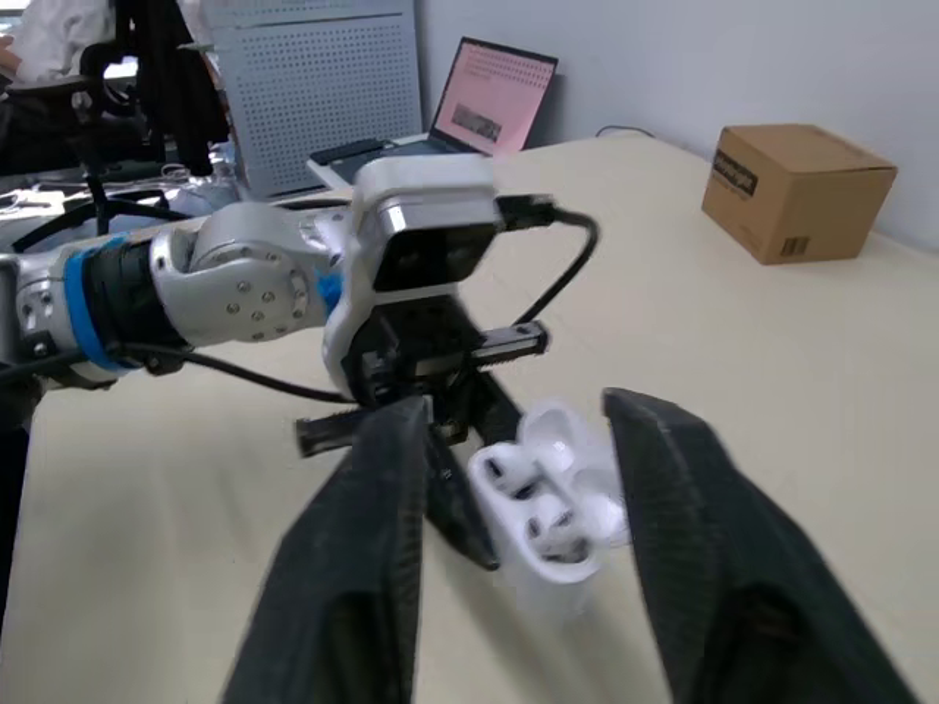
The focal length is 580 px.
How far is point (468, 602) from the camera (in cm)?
28.6
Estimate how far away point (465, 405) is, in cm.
24.3
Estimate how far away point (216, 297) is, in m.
0.257
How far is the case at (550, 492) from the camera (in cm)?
17.4
